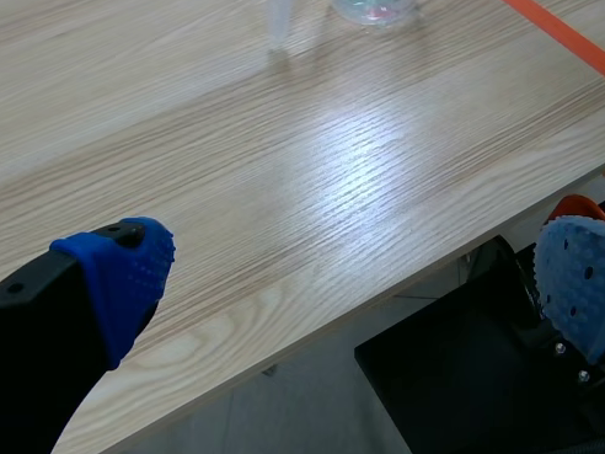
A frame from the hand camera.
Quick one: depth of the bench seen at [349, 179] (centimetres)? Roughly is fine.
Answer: Looks like 31 centimetres.
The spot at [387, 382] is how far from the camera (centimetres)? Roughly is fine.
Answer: The spot at [387, 382] sits about 48 centimetres away.
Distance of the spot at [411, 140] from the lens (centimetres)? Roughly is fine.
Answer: The camera is 32 centimetres from the spot at [411, 140].
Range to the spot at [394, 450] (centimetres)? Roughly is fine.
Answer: About 91 centimetres.
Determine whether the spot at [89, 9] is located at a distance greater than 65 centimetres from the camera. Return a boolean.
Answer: false
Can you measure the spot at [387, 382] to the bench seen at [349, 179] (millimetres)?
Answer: approx 257 millimetres
